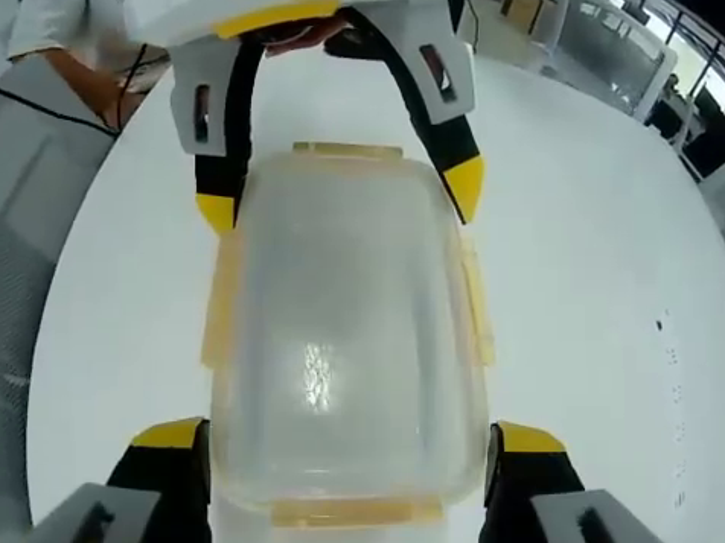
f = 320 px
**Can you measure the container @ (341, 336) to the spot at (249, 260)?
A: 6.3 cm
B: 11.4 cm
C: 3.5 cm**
A

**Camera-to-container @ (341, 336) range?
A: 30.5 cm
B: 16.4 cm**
B

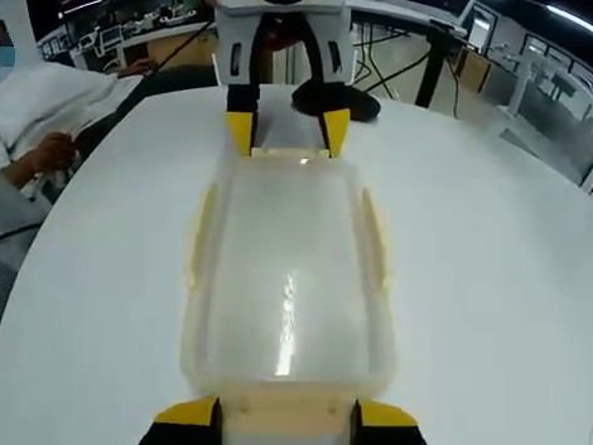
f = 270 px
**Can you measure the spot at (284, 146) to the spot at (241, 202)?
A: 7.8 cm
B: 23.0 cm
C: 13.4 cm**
A

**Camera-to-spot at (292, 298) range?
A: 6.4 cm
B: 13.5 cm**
B

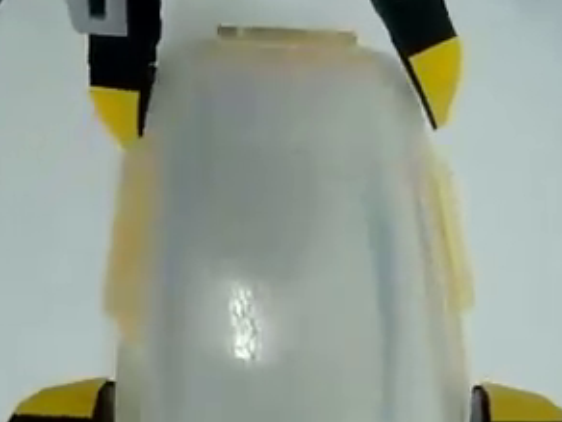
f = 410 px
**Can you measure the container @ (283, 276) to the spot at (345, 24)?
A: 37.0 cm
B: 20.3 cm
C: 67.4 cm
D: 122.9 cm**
B

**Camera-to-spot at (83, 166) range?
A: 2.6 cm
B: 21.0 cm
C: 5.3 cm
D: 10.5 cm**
B

